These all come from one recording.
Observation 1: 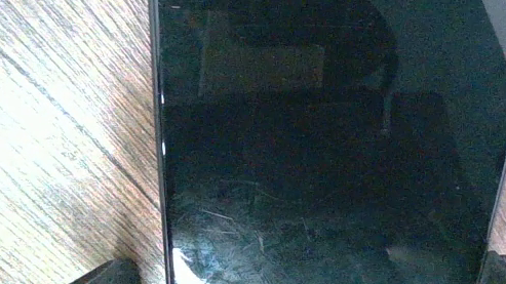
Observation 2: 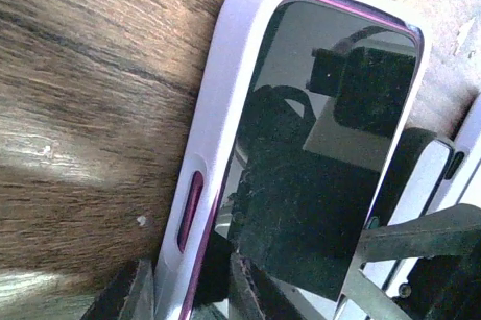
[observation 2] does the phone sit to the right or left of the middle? right
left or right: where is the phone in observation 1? right
